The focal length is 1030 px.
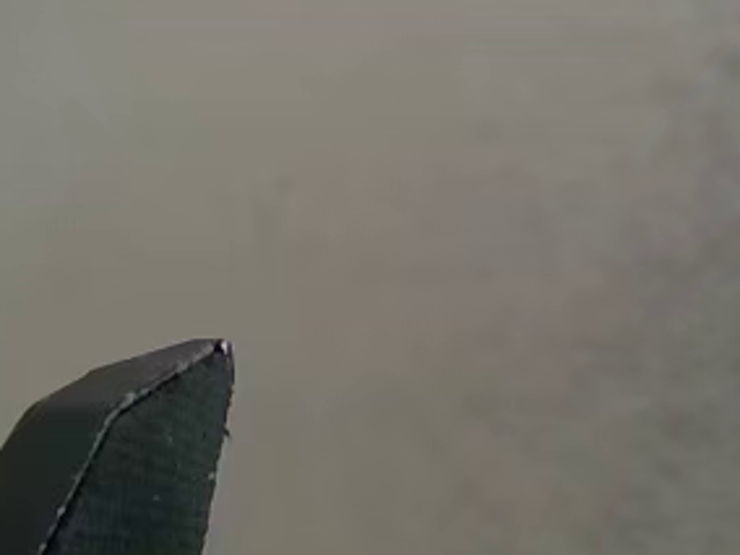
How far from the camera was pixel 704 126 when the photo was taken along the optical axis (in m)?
0.219

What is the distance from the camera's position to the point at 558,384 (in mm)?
175

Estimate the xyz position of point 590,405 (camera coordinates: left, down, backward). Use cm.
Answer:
(-3.7, 2.2, -17.1)

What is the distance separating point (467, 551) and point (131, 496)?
0.087 m

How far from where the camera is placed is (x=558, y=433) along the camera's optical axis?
0.168m

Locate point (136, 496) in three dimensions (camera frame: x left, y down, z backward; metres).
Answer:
(0.017, 0.016, -0.078)

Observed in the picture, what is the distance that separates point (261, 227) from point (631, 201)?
7.5 centimetres

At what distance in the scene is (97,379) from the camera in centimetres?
8.7

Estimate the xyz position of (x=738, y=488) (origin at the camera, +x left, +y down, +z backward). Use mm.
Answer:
(-58, 33, -157)

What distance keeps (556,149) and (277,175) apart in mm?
60

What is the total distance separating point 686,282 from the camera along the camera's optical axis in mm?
190

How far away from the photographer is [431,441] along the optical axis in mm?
168

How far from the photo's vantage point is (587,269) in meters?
0.194

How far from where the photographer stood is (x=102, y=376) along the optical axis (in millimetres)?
87

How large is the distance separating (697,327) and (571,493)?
0.142 feet

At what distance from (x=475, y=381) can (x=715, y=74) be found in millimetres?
104

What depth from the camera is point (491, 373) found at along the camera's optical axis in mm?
178
